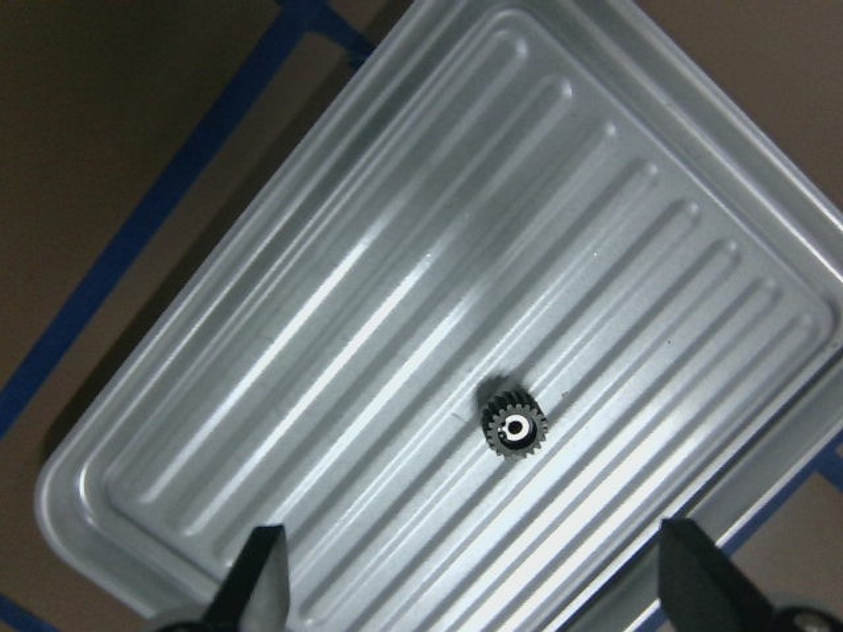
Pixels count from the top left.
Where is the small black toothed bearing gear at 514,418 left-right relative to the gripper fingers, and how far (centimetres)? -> right: 1.8
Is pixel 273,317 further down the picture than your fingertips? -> no
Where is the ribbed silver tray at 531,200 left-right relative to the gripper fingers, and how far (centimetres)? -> right: 2.3
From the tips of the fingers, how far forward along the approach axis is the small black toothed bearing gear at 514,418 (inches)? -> 2.0
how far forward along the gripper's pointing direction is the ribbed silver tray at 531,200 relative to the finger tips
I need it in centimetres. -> 5.1
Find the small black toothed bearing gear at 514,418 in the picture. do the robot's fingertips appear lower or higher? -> lower
